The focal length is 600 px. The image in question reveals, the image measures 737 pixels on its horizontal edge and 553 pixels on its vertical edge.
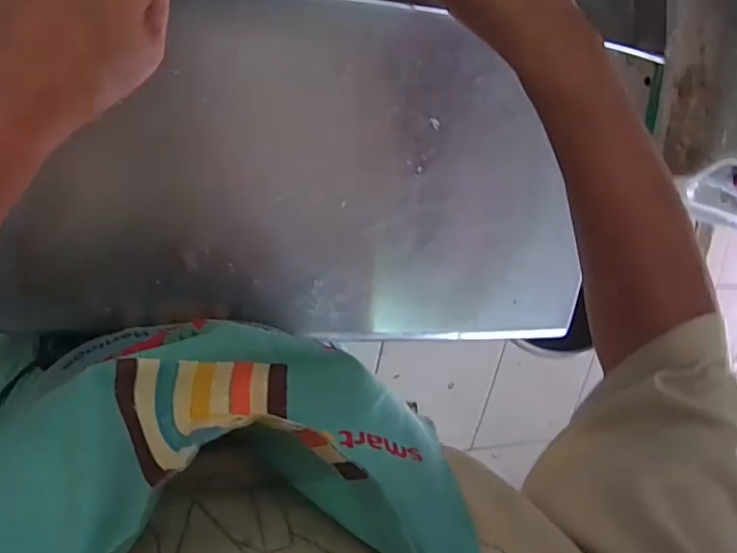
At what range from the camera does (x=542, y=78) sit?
11.63 inches

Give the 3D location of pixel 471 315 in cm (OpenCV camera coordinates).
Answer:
(8.5, 3.1, 48.1)

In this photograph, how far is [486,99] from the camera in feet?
1.37

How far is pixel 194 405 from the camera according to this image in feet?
0.97

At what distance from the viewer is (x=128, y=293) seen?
1.267 feet

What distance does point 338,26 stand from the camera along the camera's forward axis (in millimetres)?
362

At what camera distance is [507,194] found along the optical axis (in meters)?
0.45

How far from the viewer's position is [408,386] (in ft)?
5.66

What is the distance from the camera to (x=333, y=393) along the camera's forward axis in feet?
1.03

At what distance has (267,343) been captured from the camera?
31.7 centimetres
